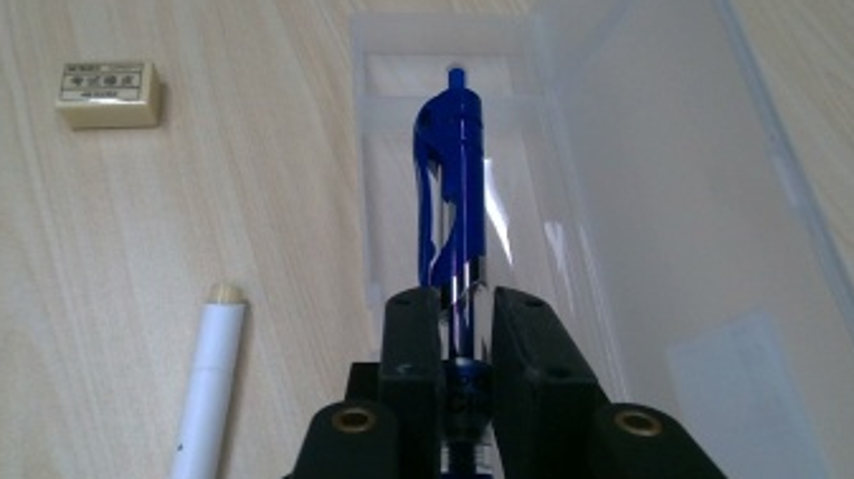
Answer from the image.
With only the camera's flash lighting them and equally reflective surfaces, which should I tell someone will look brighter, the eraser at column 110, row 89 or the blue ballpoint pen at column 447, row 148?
The blue ballpoint pen

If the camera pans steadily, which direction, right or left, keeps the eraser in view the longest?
Left

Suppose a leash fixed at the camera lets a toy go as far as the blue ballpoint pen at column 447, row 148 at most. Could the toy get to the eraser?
No

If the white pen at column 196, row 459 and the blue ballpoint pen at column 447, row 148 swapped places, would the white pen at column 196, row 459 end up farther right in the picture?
Yes

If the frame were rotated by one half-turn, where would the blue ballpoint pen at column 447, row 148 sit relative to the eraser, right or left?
Left

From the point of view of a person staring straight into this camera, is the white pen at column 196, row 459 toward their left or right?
Right

